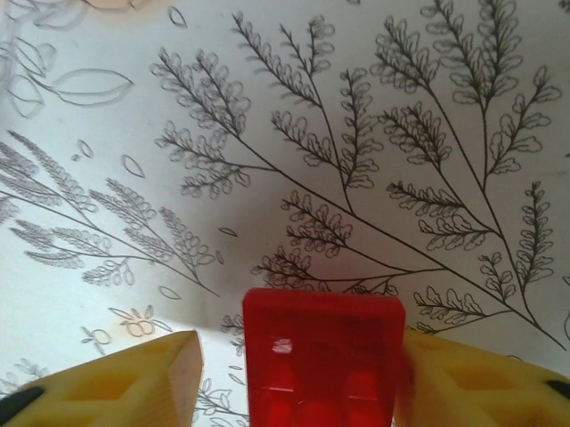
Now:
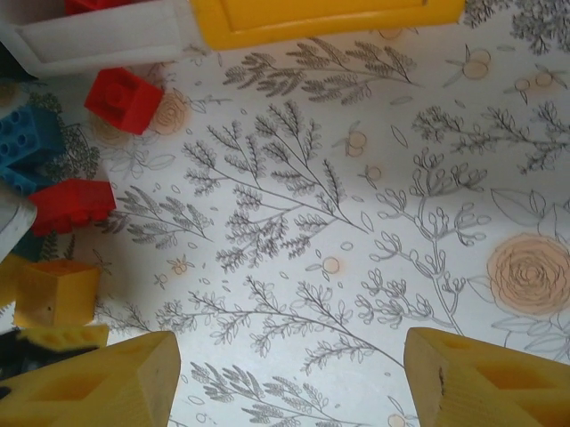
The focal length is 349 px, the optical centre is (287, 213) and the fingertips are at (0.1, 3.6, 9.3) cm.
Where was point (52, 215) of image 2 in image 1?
out of view
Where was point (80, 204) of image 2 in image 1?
out of view
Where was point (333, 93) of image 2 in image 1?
out of view
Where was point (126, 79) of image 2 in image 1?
out of view
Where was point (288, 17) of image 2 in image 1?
out of view
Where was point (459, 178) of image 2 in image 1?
out of view
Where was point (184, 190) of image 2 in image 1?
[156, 175]
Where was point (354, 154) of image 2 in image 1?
out of view
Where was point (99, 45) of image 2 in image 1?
out of view
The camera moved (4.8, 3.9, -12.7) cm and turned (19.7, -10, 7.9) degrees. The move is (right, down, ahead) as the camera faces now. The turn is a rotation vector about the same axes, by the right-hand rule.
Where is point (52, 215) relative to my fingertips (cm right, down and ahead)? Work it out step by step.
In image 1: out of view, so can't triangulate
Estimated depth ≈ 20.6 cm
Right of the camera = (x − centre x) × depth / focal length = (52 − 287) × 20.6 / 349 = -13.9 cm
Down from the camera = (y − centre y) × depth / focal length = (215 − 213) × 20.6 / 349 = 0.1 cm
Offset = (right, down, depth) − fingertips = (-13.9, 0.1, 20.6) − (0.1, 3.6, 9.3) = (-14.0, -3.5, 11.3) cm
Is that point where the fingertips would close? no
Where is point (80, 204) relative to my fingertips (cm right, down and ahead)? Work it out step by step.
In image 1: out of view, so can't triangulate
Estimated depth ≈ 20.5 cm
Right of the camera = (x − centre x) × depth / focal length = (80 − 287) × 20.5 / 349 = -12.2 cm
Down from the camera = (y − centre y) × depth / focal length = (204 − 213) × 20.5 / 349 = -0.5 cm
Offset = (right, down, depth) − fingertips = (-12.2, -0.5, 20.5) − (0.1, 3.6, 9.3) = (-12.3, -4.1, 11.2) cm
Is that point where the fingertips would close? no
